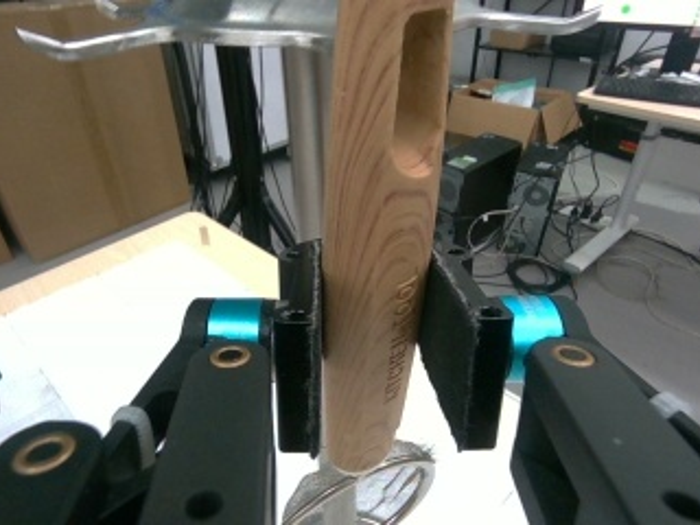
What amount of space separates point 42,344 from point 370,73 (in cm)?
63.0

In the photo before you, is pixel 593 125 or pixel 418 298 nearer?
pixel 418 298

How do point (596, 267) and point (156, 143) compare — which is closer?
point (596, 267)

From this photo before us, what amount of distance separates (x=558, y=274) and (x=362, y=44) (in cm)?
177.4

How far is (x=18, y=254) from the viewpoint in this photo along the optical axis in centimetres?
178.9

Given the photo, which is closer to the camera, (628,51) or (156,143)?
(156,143)

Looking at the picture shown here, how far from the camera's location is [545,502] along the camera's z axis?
0.072 meters

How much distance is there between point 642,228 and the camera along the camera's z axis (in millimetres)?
1946

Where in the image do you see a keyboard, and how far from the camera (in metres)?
[694, 92], 1.296 metres

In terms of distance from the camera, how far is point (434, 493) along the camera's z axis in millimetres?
412

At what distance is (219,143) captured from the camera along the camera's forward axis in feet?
6.868

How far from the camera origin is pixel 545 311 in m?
0.087

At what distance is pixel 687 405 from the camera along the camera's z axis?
1.247m

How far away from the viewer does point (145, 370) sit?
52.5cm

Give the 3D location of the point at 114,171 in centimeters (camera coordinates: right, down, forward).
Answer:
(-94.0, -36.3, 183.6)

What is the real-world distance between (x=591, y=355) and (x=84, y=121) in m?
1.976

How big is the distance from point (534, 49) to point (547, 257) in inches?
60.59

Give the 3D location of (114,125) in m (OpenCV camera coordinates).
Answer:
(-0.909, -0.529, 1.774)
